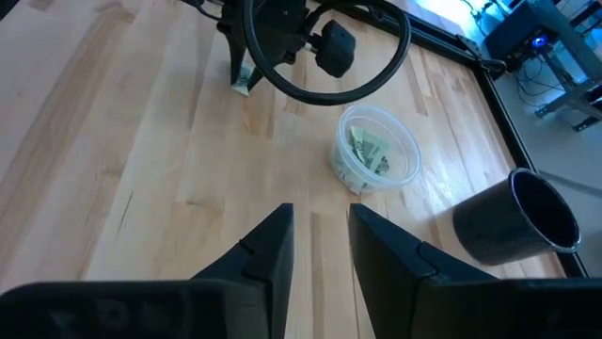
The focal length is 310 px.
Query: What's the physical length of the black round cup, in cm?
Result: 12.4 centimeters
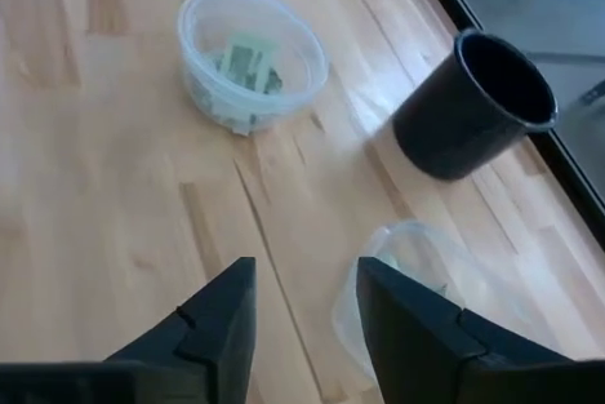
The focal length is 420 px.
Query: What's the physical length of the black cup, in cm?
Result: 12.6 centimeters
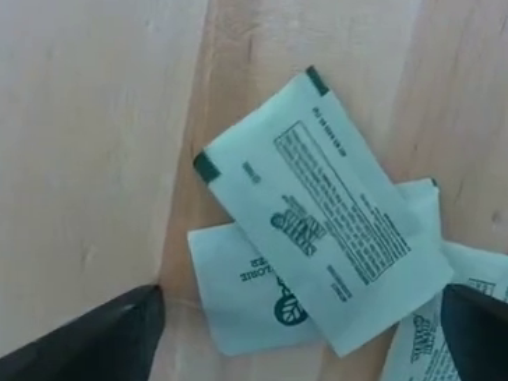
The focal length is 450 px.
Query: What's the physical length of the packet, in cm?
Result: 6.3 centimeters
